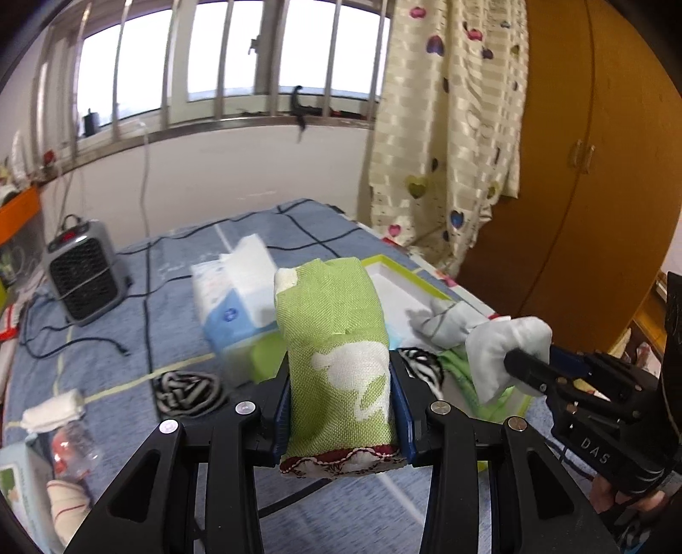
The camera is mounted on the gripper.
**Question:** How much is the width of the rolled green towel near (337,337)?
**Answer:** roughly 3.9 centimetres

**Question:** Camera distance of the tissue pack near (239,290)?
**Answer:** roughly 22.8 centimetres

**Question:** Let me know the depth of the striped sock near (188,388).
**Answer:** roughly 19.5 centimetres

